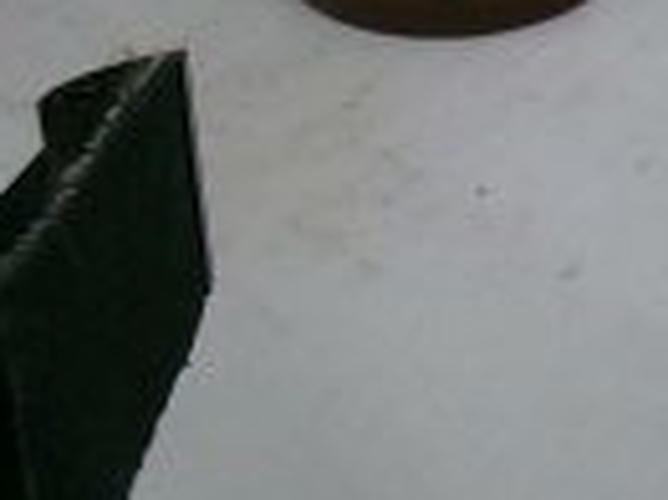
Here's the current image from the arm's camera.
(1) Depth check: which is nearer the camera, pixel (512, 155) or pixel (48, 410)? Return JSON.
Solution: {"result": "pixel (48, 410)"}
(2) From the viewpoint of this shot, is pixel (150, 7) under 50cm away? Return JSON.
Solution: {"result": true}
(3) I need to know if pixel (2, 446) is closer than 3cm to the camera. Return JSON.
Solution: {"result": false}
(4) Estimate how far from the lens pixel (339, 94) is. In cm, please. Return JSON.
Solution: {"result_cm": 28.1}
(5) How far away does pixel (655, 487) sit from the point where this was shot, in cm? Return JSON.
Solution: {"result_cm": 19.2}
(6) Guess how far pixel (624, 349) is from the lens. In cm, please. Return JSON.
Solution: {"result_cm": 21.3}
